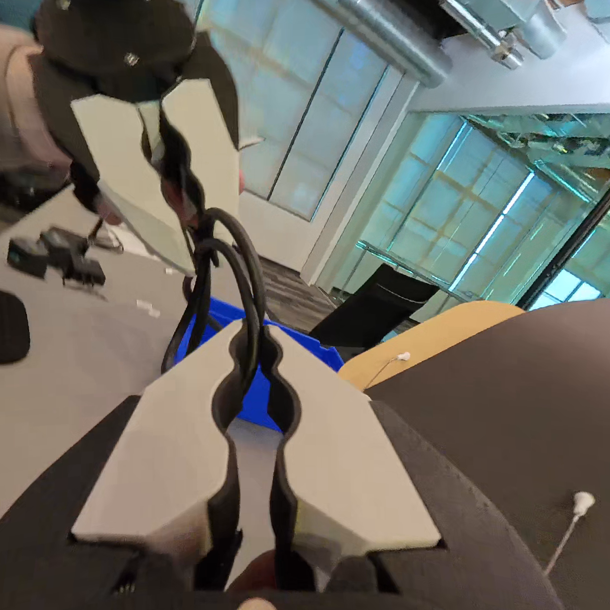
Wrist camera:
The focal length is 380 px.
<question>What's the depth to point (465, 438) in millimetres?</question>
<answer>351 mm</answer>
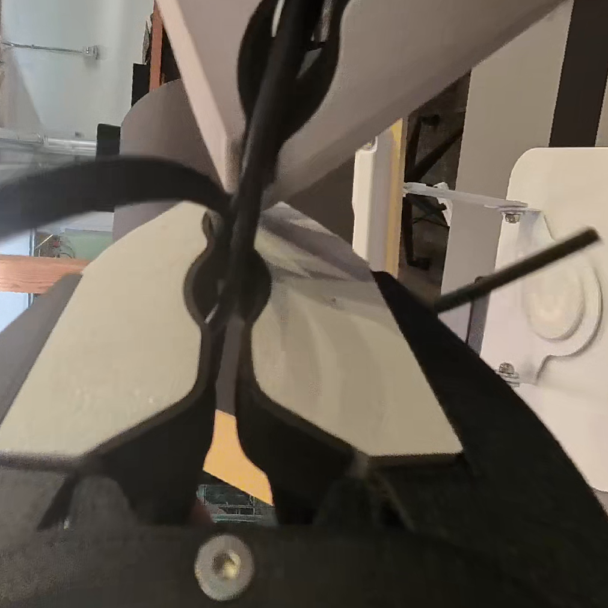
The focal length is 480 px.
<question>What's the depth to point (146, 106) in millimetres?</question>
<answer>465 mm</answer>
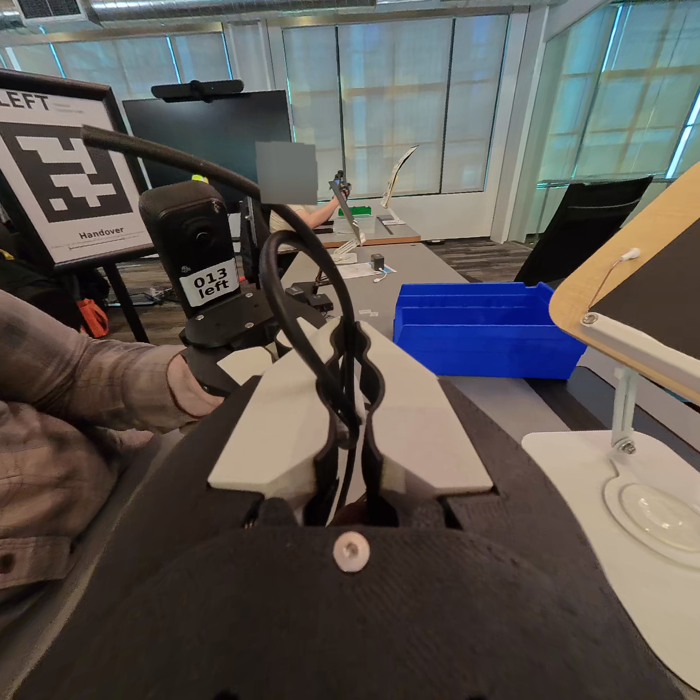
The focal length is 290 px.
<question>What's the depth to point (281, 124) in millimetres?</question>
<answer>3109 mm</answer>
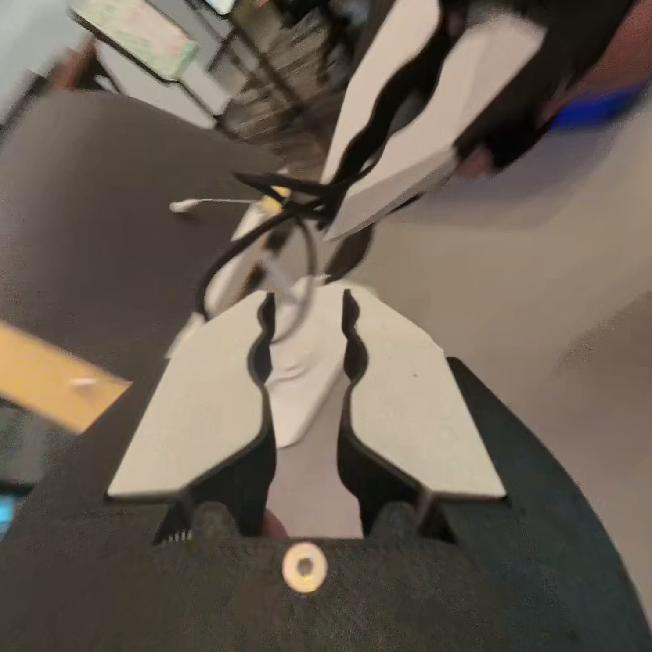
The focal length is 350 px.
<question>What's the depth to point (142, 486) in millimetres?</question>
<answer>61 mm</answer>
